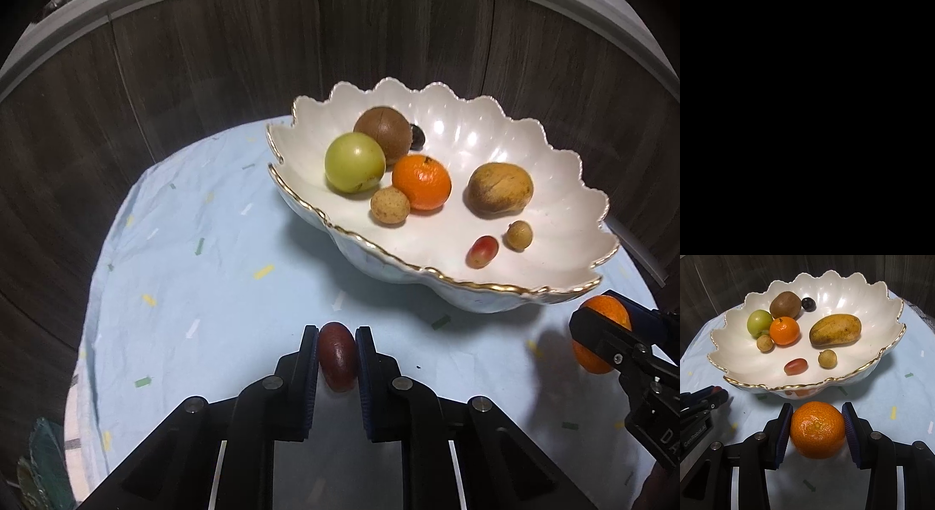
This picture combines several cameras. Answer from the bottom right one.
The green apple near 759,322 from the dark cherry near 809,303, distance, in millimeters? Approx. 105 mm.
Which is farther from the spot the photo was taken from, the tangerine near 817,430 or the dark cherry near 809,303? The dark cherry.
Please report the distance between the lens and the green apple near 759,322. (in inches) Approx. 9.0 in.
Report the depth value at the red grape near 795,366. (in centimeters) Approx. 18.7 cm.
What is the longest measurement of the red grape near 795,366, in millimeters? Approx. 31 mm.
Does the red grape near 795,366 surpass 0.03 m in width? Nope.
